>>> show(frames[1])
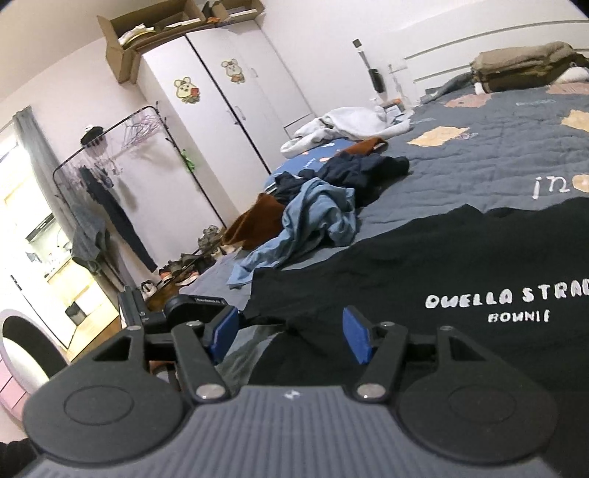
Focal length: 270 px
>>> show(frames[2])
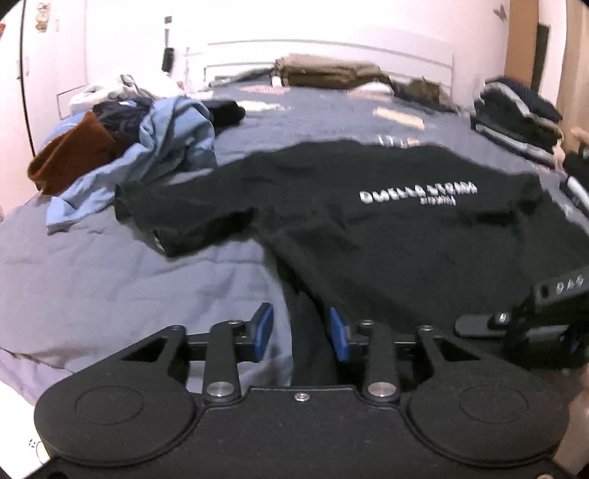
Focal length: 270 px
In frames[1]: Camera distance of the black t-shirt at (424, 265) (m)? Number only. 0.33
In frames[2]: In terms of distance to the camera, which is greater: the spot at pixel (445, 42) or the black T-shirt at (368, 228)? spot at pixel (445, 42)
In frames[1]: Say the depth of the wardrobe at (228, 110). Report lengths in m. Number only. 1.94
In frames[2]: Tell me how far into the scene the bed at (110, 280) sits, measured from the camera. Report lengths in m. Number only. 0.21
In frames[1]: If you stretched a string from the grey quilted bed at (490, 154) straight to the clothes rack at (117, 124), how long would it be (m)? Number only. 2.38
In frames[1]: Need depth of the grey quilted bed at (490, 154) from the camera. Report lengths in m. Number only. 0.48
